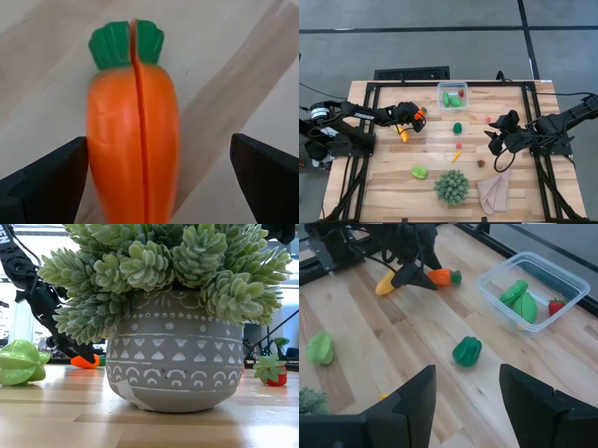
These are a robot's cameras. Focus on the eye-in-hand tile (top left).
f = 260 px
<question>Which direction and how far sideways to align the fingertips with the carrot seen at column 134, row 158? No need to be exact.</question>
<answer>Left: 1 centimetre.</answer>
